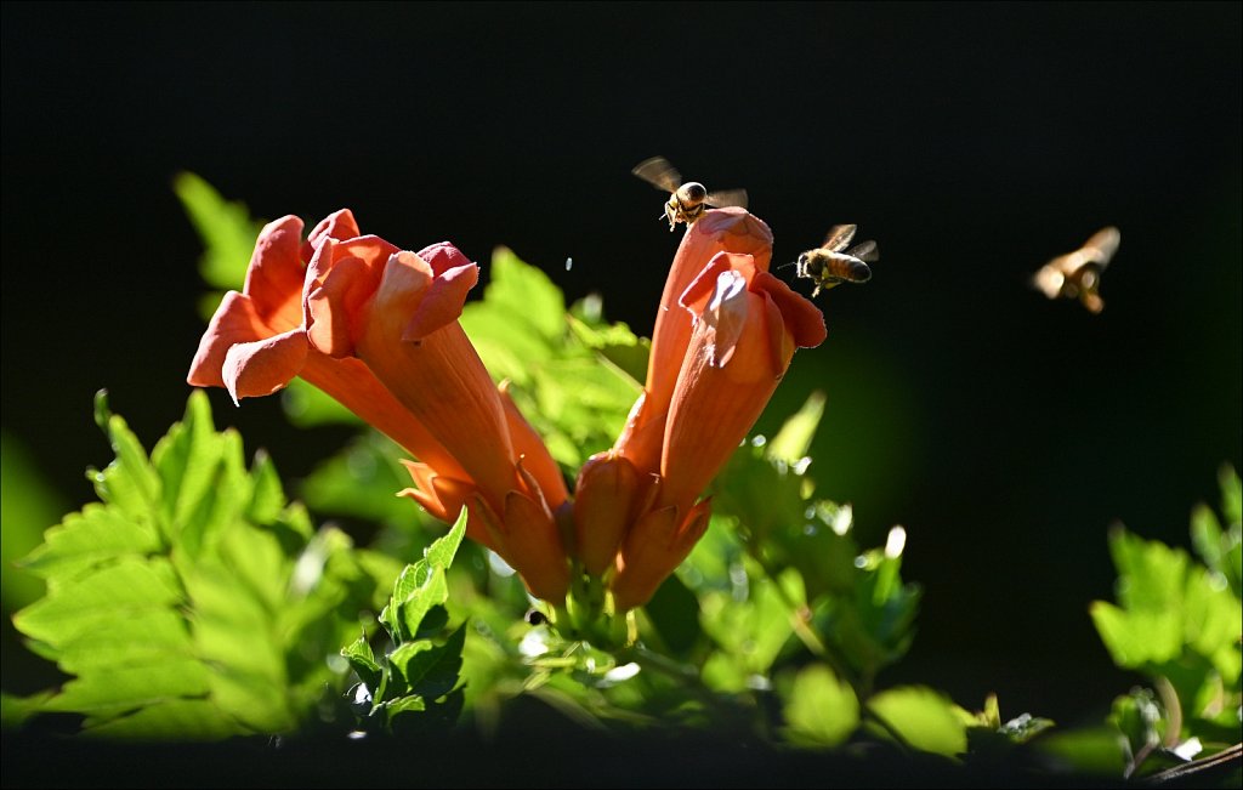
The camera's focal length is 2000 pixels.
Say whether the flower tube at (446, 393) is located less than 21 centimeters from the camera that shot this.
Nope

